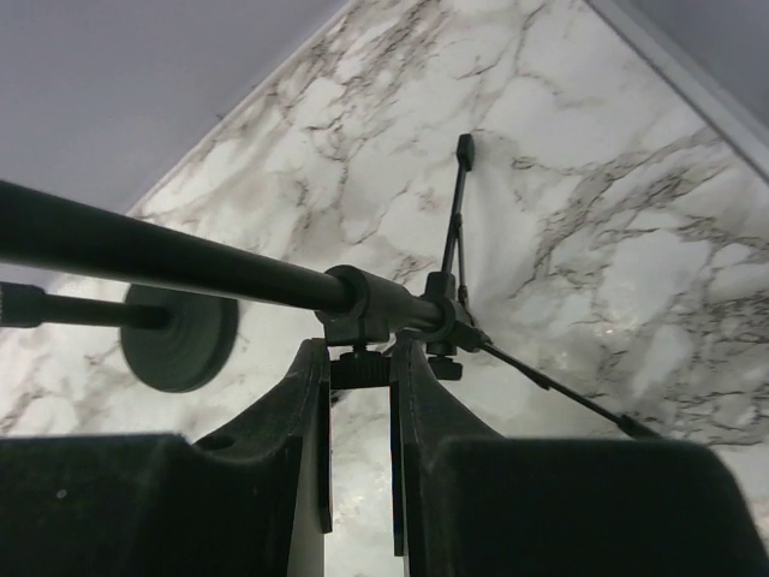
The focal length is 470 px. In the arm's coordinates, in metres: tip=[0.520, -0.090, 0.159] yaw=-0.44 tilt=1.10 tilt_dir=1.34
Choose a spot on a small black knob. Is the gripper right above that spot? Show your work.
Small black knob: pixel (361, 364)
Going straight down, the gripper lands at: (440, 362)
Offset right in the picture ≈ 0.003 m
Offset up in the picture ≈ -0.004 m
Picture right, in the arm's axes = (cos(yaw), sin(yaw)) = (cos(-0.44), sin(-0.44)) = (0.905, -0.426)
Picture up, in the arm's axes = (-sin(yaw), cos(yaw)) = (0.426, 0.905)
Move = offset right × picture right + offset up × picture up = 0.003 × (0.905, -0.426) + (-0.004) × (0.426, 0.905) = (0.001, -0.005) m
New position = tip + move = (0.520, -0.090) + (0.001, -0.005) = (0.521, -0.095) m
Length of the move = √(0.001² + (-0.005)²) = 0.005 m
Lined up (within 0.02 m)? 0.005 < 0.02, so yes
